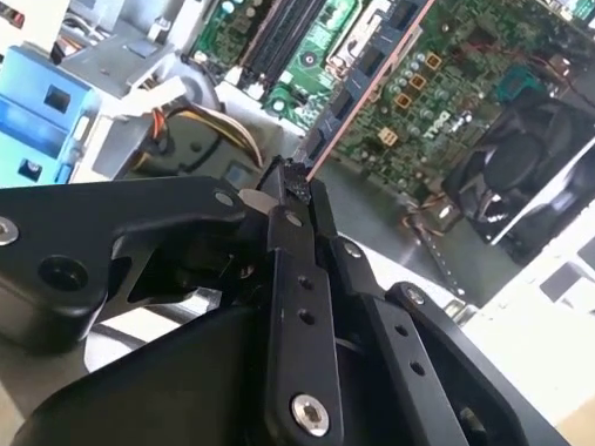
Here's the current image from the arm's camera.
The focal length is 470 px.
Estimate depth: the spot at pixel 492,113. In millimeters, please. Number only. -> 393
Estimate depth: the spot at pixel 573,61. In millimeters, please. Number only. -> 347
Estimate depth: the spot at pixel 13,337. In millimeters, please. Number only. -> 65
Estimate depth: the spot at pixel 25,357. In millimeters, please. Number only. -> 65
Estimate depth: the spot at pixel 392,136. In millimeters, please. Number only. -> 391
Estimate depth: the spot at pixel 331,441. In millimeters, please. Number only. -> 62
